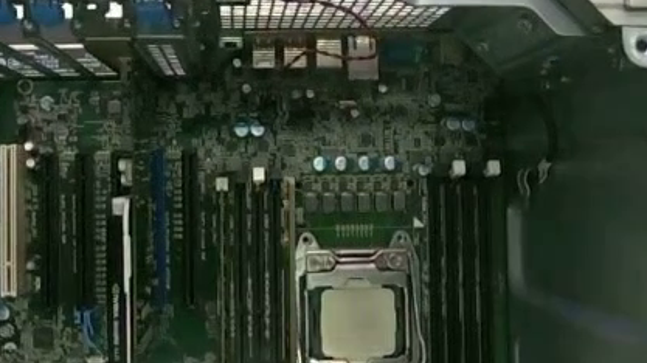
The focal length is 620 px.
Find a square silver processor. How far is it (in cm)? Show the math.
Position in the image: (359, 297)
Edge pixels: (298, 313), (422, 309)
Size in pixels = sqrt((422 - 298)^2 + (313 - 309)^2) = 124 px
True size ≈ 7.3 cm
Depth = focal length * true size / size in pixels = 620 * 7.3 / 124 = 36.5 cm
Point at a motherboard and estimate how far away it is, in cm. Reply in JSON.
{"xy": [176, 239], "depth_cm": 35.9}
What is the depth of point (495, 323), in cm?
36.2
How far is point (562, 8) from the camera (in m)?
0.23
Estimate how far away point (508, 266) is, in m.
0.36
